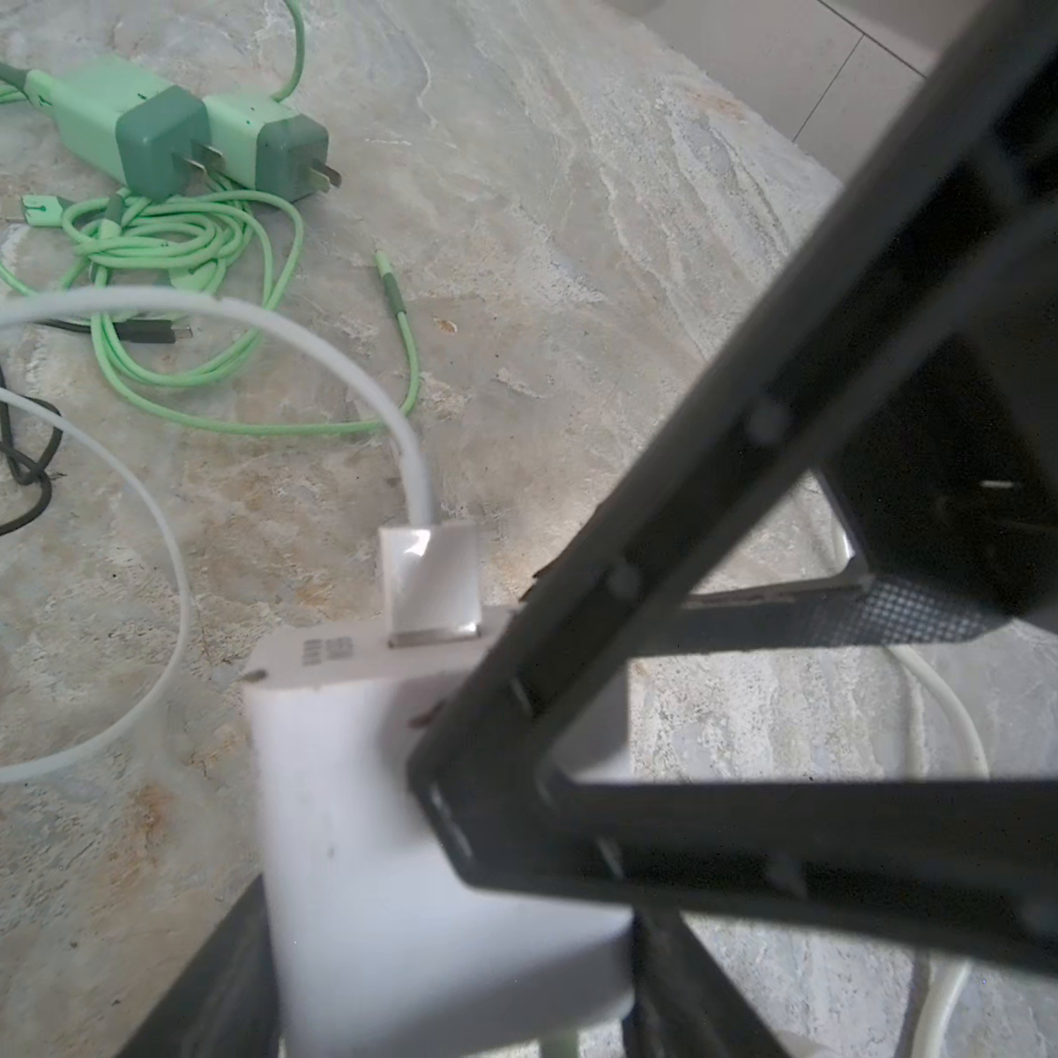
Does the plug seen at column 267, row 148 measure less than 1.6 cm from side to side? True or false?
False.
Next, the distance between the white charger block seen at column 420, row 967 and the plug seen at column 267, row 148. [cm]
29.9 cm.
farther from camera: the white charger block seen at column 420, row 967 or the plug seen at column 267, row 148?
The plug.
